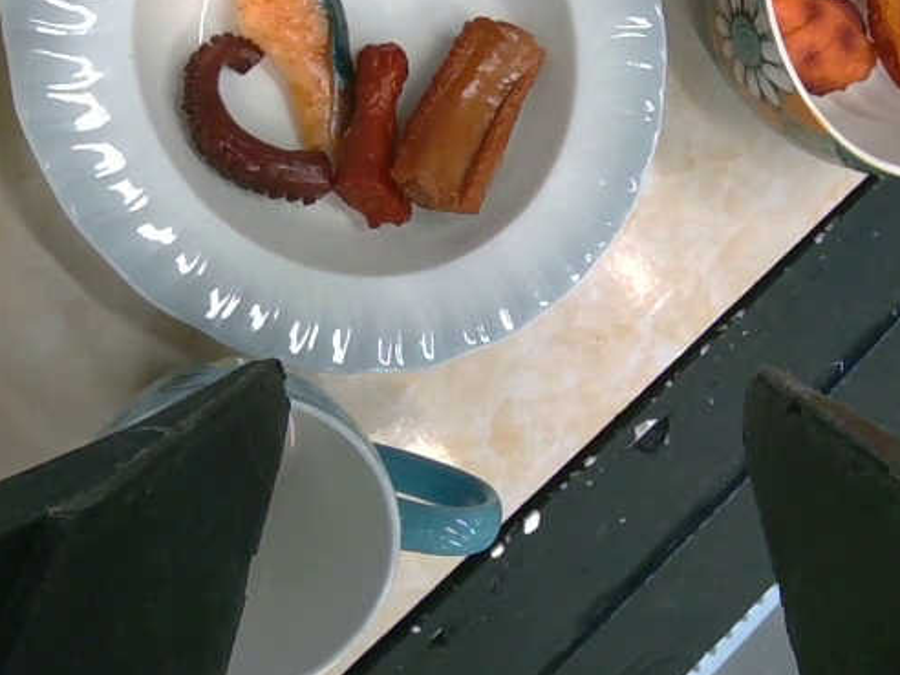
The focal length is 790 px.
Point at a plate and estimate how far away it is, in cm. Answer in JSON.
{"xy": [578, 158], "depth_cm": 28.4}
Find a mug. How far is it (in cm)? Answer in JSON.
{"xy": [306, 562], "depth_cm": 21.2}
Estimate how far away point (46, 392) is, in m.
0.266
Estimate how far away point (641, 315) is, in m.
0.340
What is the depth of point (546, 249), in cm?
28.2
